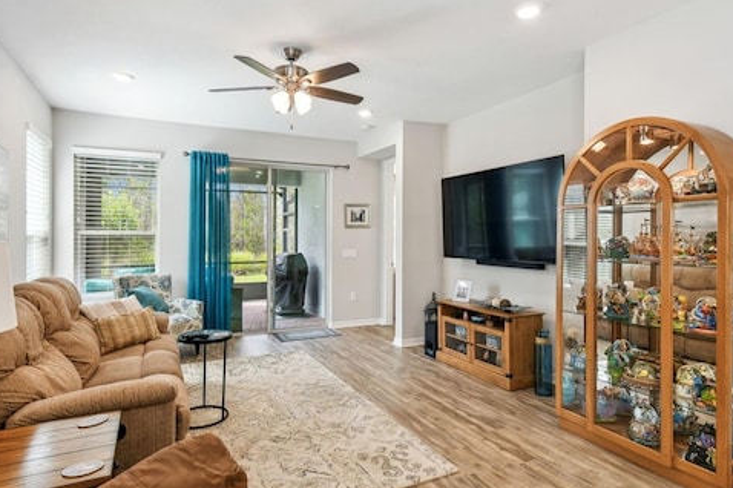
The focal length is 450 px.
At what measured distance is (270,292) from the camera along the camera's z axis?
244 inches

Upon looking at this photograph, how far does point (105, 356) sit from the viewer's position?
332cm

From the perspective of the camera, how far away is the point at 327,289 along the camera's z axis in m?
6.44

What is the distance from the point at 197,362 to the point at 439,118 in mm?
3829

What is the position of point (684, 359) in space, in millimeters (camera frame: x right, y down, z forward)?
(1746, 635, 2528)

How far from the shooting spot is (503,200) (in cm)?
442

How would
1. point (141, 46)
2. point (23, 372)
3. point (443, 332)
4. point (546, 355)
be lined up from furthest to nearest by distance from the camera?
point (443, 332), point (546, 355), point (141, 46), point (23, 372)

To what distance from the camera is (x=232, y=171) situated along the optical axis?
596 cm

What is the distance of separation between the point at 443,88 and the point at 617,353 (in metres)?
2.63

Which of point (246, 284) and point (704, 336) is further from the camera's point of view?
point (246, 284)

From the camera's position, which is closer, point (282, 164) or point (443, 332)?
point (443, 332)

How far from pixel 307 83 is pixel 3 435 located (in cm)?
256

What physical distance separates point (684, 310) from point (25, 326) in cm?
349

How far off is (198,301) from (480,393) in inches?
128

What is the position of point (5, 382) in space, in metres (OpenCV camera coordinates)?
(-1.55, 0.59, 1.92)

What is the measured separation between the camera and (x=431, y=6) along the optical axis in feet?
8.76

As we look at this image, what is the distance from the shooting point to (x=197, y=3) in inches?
103

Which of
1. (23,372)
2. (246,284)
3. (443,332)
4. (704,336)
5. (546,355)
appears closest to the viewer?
(23,372)

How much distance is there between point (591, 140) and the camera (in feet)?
9.74

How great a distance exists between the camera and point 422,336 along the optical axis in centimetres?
559

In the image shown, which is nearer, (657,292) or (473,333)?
(657,292)

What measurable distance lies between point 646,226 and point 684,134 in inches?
22.4

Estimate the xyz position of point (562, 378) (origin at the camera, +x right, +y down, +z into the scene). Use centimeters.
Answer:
(136, 93, 319)
